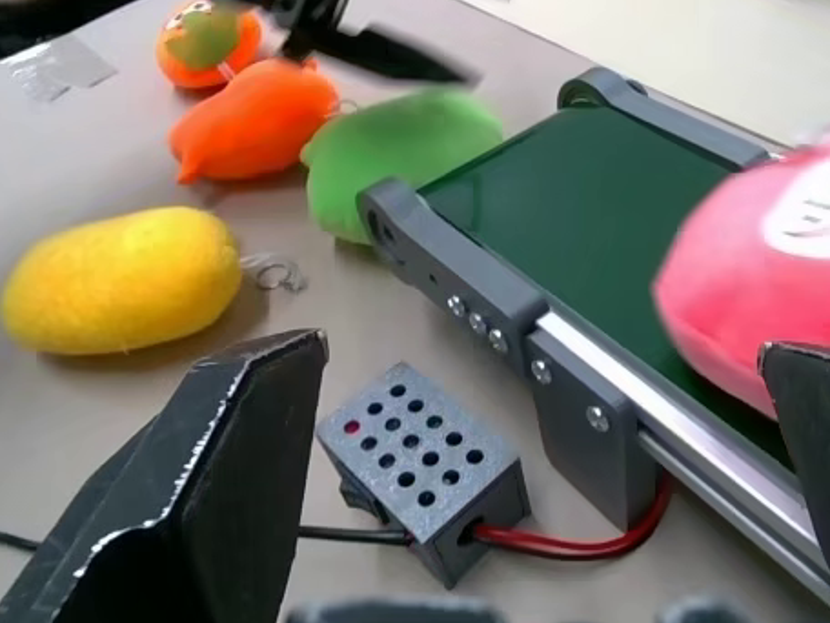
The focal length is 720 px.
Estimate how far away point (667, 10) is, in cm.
47.6
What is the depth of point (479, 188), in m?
0.262
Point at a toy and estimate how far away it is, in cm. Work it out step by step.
Position in the image: (135, 281)
Edges: (0, 312), (237, 257)
Apparent size = √((237 − 0)² + (312 − 257)²) = 243 px
Physical size ≈ 10.2 cm
Depth = focal length × physical size / apparent size = 720 × 10.2 / 243 = 30.2 cm
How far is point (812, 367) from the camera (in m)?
0.090
